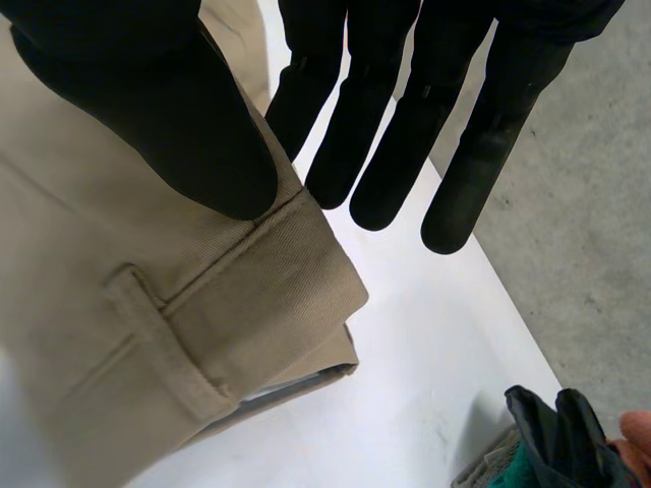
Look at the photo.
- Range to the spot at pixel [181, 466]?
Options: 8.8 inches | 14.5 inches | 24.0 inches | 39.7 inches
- 8.8 inches
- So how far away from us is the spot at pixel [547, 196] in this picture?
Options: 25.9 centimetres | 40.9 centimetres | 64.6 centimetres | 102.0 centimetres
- 64.6 centimetres
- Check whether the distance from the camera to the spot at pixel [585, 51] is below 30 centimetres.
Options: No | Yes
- No
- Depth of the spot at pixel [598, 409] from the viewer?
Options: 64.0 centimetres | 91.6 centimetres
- 64.0 centimetres
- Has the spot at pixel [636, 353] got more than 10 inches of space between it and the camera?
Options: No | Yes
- Yes
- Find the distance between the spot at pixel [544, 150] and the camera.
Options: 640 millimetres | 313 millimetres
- 640 millimetres
